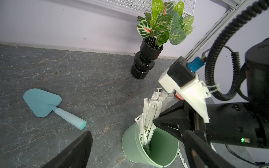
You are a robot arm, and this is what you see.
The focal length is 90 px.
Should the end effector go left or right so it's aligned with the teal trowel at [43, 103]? Left.
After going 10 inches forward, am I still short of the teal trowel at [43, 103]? No.
